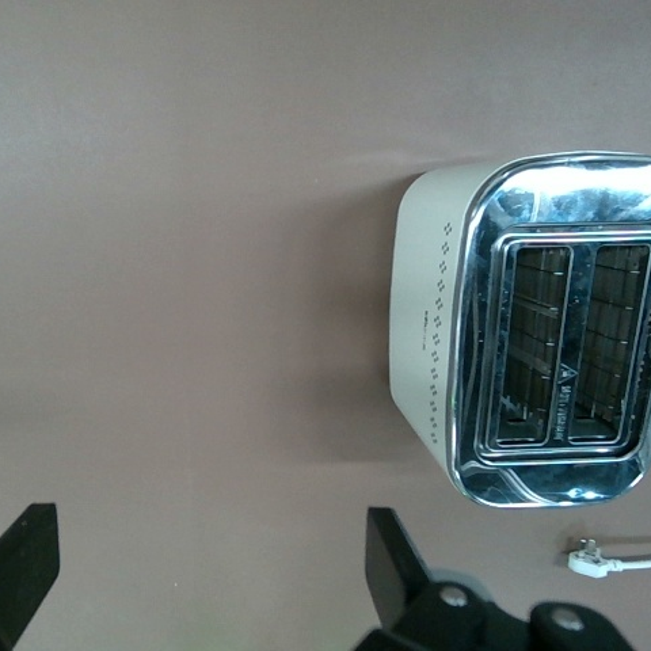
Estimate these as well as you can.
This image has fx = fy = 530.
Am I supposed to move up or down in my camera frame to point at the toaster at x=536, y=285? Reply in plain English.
Judging by the wrist camera, the tool tip reaches alignment with the toaster by moving up.
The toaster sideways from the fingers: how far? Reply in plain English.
Measured left/right from the fingertips, the toaster sits 21.0 cm right.
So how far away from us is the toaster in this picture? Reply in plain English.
The estimated depth of the toaster from the camera is 36.1 cm.
